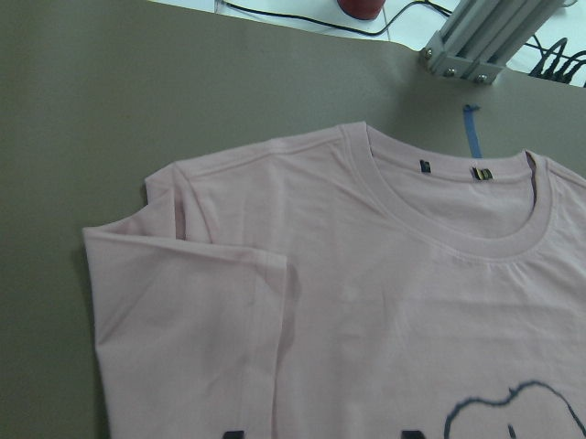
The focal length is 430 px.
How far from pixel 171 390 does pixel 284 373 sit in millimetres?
62

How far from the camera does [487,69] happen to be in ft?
1.25

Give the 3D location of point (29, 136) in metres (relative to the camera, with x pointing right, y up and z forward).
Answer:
(-0.163, 0.053, 0.262)

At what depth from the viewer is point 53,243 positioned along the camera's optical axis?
24.0 cm

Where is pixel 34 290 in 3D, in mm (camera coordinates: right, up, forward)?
(-138, -37, 227)

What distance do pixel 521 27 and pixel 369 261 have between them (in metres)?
0.23

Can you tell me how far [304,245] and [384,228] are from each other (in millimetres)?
63

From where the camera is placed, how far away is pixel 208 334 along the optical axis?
241mm

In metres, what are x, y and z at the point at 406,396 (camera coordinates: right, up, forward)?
(0.068, -0.105, 0.257)

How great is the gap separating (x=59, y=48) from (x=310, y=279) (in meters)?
0.23

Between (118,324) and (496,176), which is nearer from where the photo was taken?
(118,324)

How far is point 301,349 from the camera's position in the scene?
0.25m

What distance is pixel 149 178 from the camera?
0.27m

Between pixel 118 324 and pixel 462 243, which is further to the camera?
pixel 462 243

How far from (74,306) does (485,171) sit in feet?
1.04

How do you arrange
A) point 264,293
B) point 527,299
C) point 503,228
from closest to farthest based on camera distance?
point 264,293
point 527,299
point 503,228

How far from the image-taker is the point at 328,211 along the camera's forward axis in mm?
298

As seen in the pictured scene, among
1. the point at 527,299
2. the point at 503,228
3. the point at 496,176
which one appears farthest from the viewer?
the point at 496,176

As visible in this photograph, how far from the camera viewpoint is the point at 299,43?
1.187ft

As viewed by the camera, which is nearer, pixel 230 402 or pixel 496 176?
pixel 230 402

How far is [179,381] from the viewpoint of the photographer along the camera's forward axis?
0.23 meters

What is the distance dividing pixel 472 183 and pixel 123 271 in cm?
27.0

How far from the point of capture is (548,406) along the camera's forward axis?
280 mm
